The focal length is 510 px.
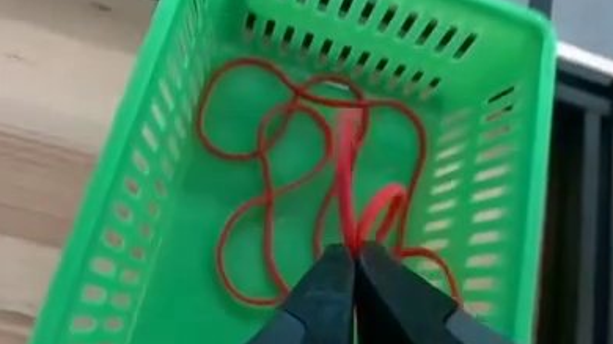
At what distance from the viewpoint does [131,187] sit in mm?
130

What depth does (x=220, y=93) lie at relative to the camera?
183 millimetres

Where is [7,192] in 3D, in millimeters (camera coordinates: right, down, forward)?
(-96, 7, 163)

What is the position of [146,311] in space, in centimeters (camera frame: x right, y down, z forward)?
(-5.0, 4.4, 16.0)

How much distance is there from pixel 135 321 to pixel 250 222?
0.048m

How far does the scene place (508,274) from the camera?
0.454 ft

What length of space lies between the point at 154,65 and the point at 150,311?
7.9 cm

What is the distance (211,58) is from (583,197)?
0.145 metres

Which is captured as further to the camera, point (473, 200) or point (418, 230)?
point (418, 230)

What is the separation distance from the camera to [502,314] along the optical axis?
0.444ft

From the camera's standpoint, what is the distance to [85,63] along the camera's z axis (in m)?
0.180

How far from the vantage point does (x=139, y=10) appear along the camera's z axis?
18.9 centimetres

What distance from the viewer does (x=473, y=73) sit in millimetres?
173

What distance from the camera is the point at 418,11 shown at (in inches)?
6.26

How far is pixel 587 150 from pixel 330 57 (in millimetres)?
104

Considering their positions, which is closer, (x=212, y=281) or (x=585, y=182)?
(x=212, y=281)

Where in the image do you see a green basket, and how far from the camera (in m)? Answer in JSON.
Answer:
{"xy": [316, 145], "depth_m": 0.187}

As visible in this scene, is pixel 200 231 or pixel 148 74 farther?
pixel 200 231
